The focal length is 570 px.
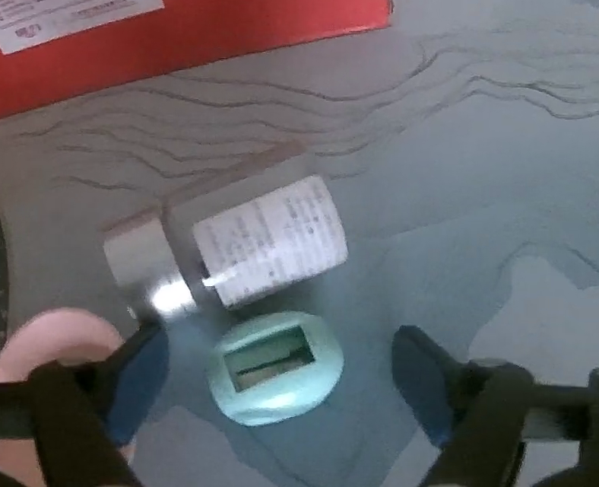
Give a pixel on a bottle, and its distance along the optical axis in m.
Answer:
(234,249), 0.150 m

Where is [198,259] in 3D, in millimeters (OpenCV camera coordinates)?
(-27, 4, 149)

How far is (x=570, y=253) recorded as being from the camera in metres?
0.17

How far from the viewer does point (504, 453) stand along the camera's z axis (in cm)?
7.5

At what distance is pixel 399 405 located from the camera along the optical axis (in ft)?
0.51

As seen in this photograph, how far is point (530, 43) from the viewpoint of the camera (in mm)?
227

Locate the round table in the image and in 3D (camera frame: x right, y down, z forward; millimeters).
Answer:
[523, 158], at (82, -30, 195)

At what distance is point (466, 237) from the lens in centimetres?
18.2

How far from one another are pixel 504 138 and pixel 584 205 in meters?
0.04

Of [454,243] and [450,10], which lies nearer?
[454,243]

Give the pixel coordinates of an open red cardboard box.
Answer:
(143,6)

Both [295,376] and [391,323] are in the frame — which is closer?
[295,376]

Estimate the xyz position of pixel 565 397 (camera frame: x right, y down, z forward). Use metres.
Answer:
(0.048, 0.028, 0.091)

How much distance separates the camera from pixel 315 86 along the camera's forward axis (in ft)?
0.75

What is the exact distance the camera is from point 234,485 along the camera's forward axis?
0.489 feet

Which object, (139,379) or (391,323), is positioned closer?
(139,379)

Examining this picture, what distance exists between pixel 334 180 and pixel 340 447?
0.09m

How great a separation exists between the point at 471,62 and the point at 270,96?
0.286 ft

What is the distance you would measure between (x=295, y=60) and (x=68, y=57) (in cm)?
10.2

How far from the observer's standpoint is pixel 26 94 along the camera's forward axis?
240 mm
